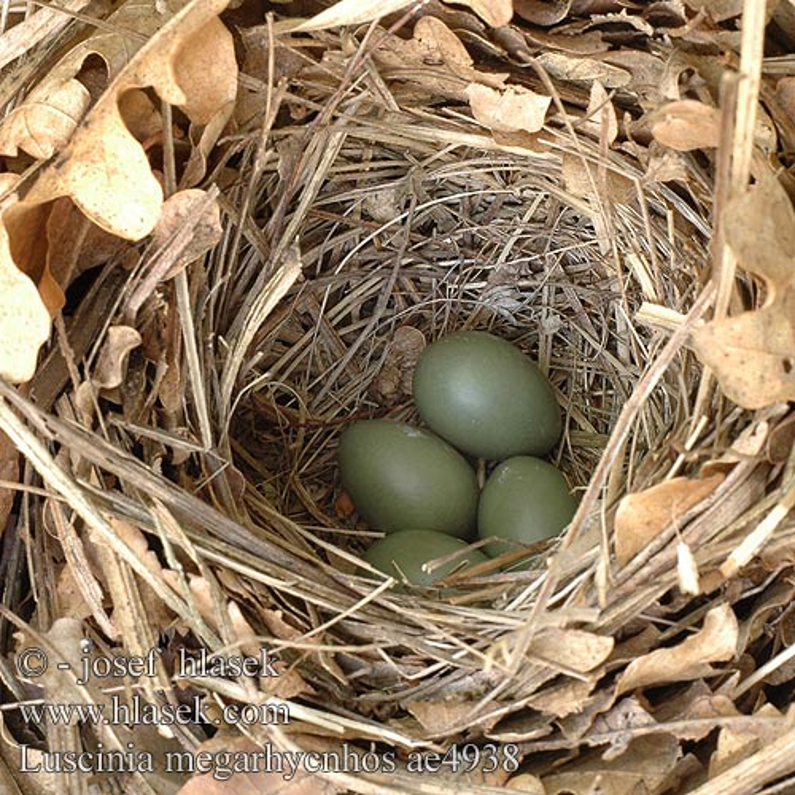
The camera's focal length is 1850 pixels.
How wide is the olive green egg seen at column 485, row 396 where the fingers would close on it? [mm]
17 mm
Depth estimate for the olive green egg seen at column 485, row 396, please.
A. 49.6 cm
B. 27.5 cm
B
